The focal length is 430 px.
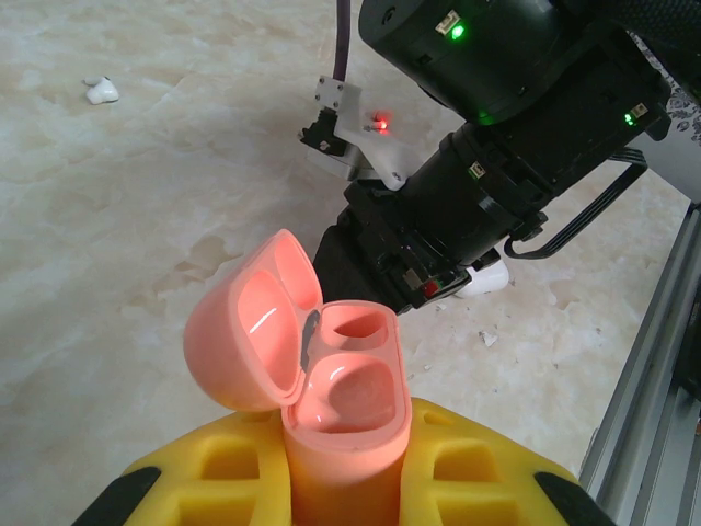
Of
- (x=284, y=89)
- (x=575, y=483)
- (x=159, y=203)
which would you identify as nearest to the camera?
(x=575, y=483)

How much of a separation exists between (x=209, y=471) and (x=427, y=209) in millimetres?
169

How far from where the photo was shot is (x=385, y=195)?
0.219 m

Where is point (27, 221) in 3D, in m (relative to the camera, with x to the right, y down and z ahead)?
(-0.194, -0.028, 0.263)

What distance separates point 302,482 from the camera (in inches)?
2.66

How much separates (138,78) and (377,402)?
38.9cm

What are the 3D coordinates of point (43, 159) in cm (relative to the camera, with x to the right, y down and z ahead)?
(-20.5, -7.3, 29.1)

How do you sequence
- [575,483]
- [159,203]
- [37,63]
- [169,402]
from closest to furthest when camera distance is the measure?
[575,483] < [169,402] < [159,203] < [37,63]

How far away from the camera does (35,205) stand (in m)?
0.270

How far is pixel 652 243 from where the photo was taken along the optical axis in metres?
0.486

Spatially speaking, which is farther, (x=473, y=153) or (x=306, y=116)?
(x=306, y=116)

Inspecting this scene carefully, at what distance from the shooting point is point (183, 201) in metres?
0.309

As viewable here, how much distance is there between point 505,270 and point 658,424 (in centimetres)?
17.1

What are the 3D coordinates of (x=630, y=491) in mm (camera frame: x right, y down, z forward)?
(198, 155, 293)

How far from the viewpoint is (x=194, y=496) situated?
0.186 feet

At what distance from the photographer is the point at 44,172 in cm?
28.6

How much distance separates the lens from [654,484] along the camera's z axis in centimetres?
30.4

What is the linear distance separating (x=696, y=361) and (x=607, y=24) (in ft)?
1.187

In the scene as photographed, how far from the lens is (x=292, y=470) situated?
0.068m

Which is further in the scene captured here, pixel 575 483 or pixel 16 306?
pixel 16 306

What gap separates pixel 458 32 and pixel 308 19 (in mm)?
452

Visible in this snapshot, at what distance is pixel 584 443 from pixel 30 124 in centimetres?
45.6

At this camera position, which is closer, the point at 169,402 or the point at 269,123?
the point at 169,402
